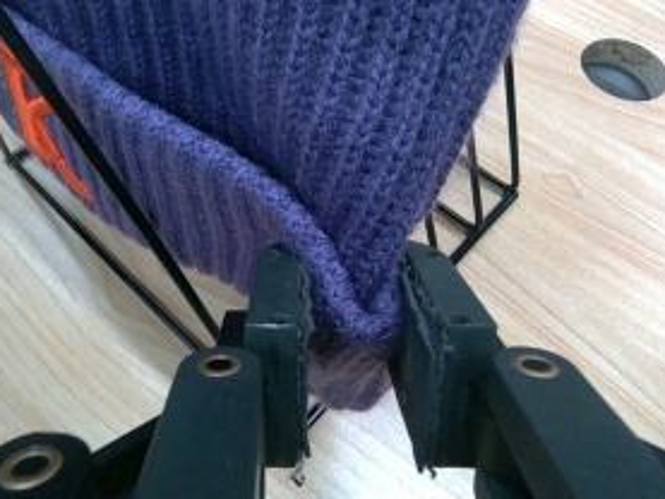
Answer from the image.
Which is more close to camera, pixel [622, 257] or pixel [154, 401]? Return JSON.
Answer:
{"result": "pixel [154, 401]"}
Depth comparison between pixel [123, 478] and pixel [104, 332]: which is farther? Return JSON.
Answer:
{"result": "pixel [104, 332]"}
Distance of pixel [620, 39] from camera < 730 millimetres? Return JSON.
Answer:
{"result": true}
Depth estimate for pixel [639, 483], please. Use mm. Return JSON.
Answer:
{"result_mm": 49}
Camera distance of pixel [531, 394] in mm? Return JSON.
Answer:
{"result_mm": 63}
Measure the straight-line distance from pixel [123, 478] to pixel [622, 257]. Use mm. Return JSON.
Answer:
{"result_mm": 243}
